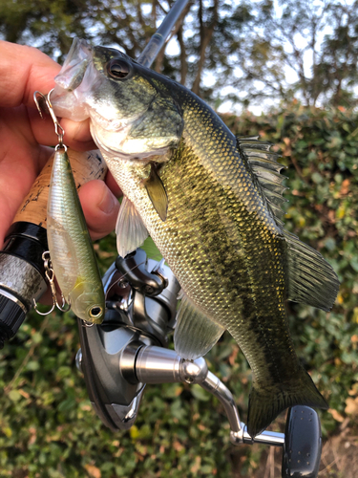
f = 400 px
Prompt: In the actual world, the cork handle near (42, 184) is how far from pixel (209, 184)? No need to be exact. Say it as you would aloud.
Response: eighty millimetres

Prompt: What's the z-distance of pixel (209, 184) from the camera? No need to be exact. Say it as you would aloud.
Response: one hundred sixty-two millimetres

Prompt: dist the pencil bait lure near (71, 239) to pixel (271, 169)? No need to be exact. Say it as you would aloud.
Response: ninety millimetres

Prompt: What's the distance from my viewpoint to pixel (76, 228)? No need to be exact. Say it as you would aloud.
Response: one hundred fifty millimetres

